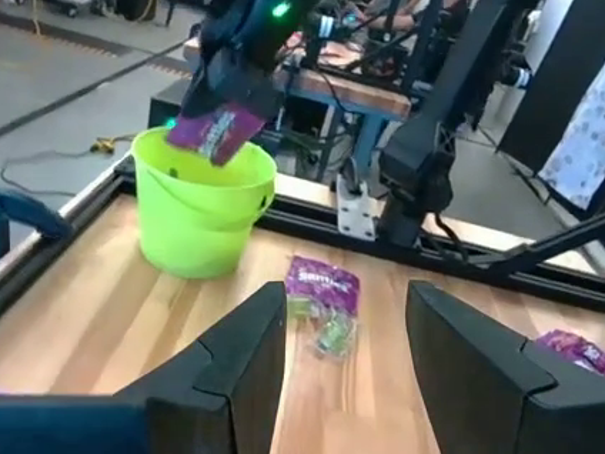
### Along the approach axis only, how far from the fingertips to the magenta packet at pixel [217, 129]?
34.9 cm

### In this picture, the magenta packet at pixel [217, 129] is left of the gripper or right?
Left

